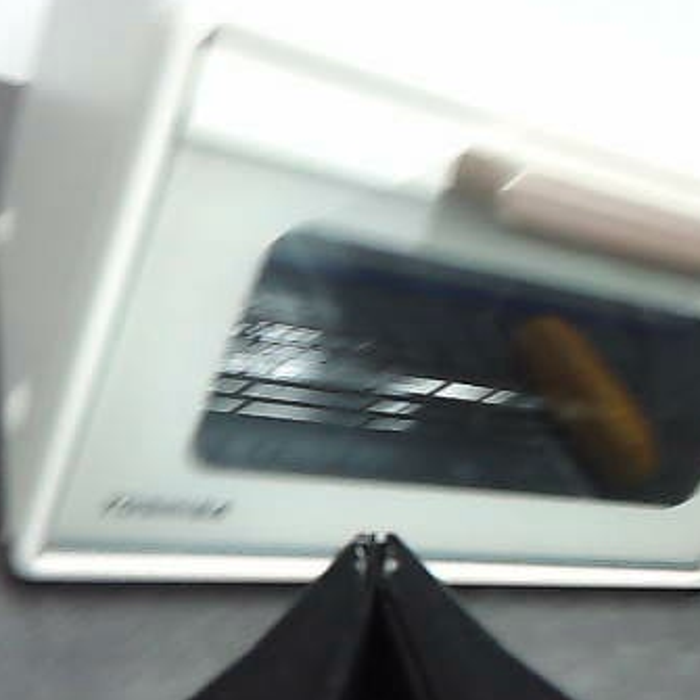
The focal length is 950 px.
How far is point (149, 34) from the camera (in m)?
0.226
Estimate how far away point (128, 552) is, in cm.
30.7
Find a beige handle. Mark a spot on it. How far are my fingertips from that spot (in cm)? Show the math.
Where the fingertips would meet: at (382, 603), depth ~ 12.3 cm
Beige handle: at (621, 226), depth ~ 25.8 cm
Forward = object depth - fingertip depth = 25.8 - 12.3 = 13.5 cm
Right of the fingertips ~ 6.6 cm
Down from the fingertips ~ -7.0 cm
Straight-line distance = sqrt(forward**2 + right**2 + down**2) = sqrt(13.5**2 + 6.6**2 + (-7.0)**2) = 16.6 cm
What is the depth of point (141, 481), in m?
0.290
